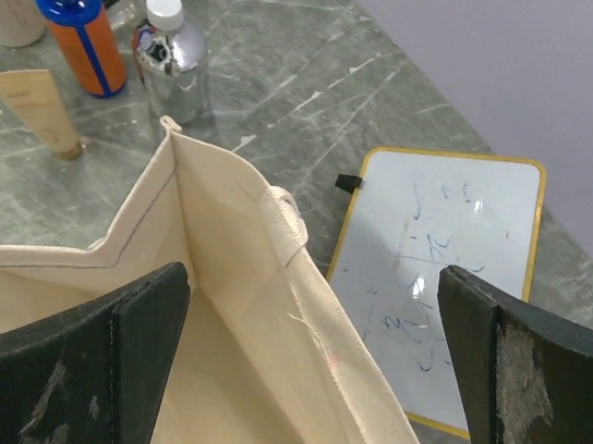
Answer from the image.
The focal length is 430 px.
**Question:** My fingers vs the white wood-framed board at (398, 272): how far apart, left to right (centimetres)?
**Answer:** Estimate: 7.8 centimetres to the right.

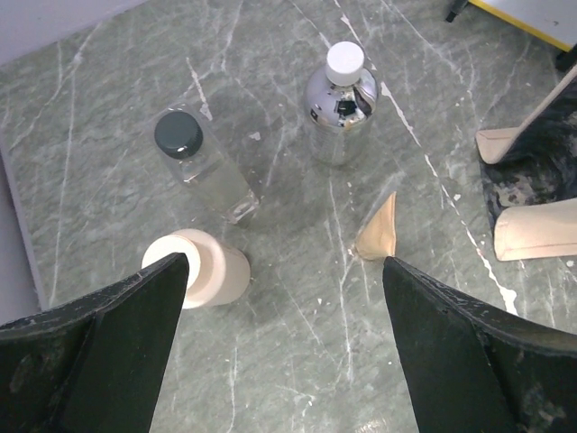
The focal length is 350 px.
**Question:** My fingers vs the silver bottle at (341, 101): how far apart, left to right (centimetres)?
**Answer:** Estimate: 4.5 centimetres to the right.

